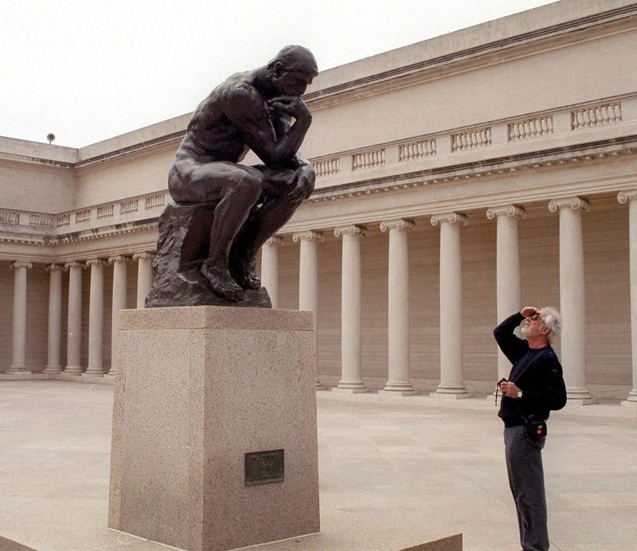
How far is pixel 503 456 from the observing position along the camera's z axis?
661 inches

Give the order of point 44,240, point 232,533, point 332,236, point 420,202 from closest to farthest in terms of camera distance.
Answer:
point 232,533 < point 420,202 < point 332,236 < point 44,240

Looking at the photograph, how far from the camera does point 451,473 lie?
48.7 ft

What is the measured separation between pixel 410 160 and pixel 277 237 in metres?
8.63

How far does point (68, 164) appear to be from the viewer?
59.7 metres

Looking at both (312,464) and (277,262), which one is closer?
(312,464)

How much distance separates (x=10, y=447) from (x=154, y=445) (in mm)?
11937

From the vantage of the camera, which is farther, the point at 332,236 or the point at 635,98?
the point at 332,236

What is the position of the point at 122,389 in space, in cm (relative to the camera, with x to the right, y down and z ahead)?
(-215, 125, 848)

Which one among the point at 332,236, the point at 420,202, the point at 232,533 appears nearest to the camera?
the point at 232,533

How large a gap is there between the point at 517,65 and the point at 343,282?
41.0 ft

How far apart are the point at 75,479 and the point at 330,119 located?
31.3m

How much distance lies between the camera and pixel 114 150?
186 ft

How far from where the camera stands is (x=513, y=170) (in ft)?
97.1

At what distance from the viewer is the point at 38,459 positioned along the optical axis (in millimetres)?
16297

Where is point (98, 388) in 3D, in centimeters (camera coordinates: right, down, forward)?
(-1210, 619, 4259)

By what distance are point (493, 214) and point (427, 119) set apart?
9210mm

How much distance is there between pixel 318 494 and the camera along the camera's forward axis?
8.27 m

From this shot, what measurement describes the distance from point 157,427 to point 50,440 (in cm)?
1278

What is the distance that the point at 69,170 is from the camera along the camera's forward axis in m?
60.2

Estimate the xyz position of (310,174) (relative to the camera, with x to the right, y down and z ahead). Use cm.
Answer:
(-9, -114, 879)

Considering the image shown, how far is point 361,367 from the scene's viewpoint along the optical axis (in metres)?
39.4

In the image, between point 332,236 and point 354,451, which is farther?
point 332,236
